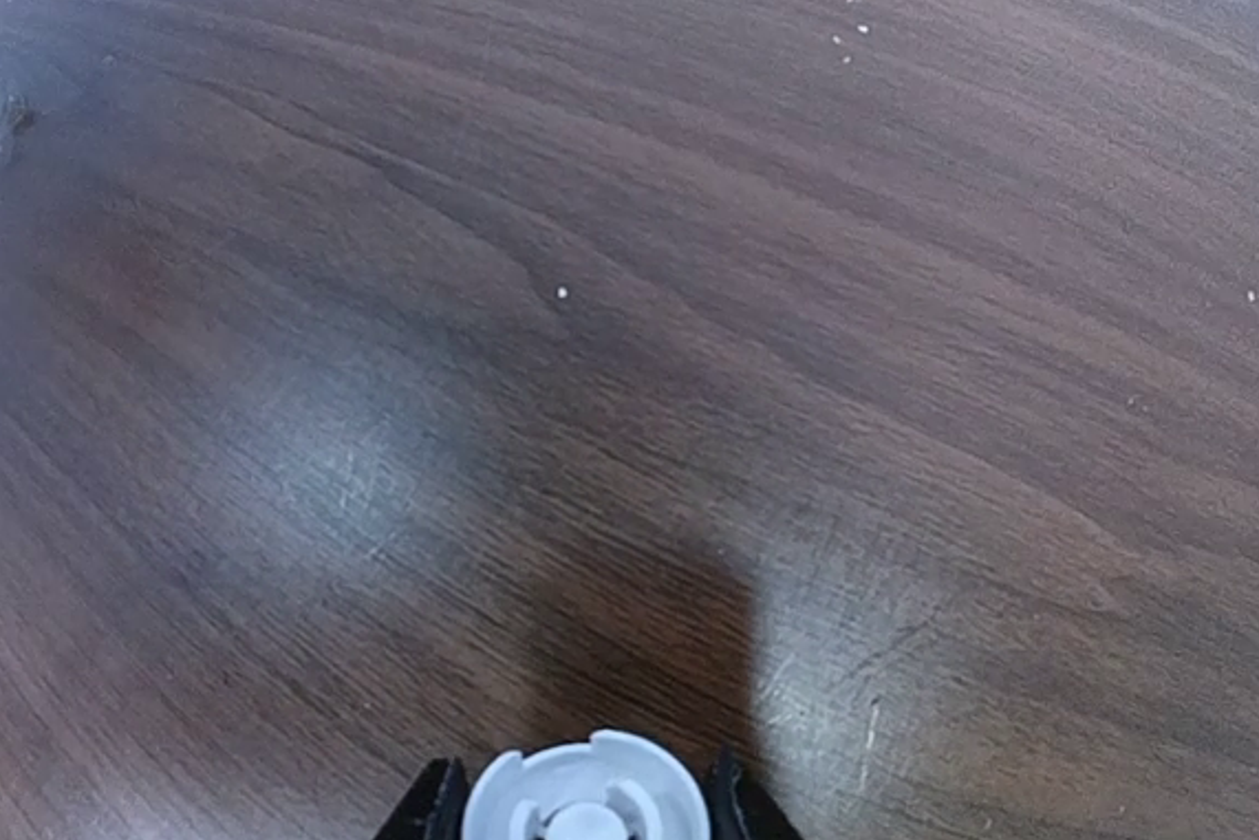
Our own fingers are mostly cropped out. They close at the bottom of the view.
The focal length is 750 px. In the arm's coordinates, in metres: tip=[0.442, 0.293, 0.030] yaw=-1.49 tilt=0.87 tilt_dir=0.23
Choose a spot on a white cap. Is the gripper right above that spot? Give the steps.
White cap: at (589, 832)
Where the gripper would land: (584, 799)
Gap right in the picture ~ 0.003 m
Gap up in the picture ~ -0.003 m
Picture right, in the arm's axes = (cos(yaw), sin(yaw)) = (cos(-1.49), sin(-1.49)) = (0.081, -0.997)
Picture up, in the arm's axes = (-sin(yaw), cos(yaw)) = (0.997, 0.081)
Move = gap right * picture right + gap up * picture up = 0.003 * (0.081, -0.997) + (-0.003) * (0.997, 0.081) = (-0.003, -0.003) m
Goal = tip + move = (0.442, 0.293) + (-0.003, -0.003) = (0.439, 0.290) m
Distance to move = sqrt((-0.003)**2 + (-0.003)**2) = 0.004 m
Lined up (within 0.02 m)? 0.004 < 0.02, so yes
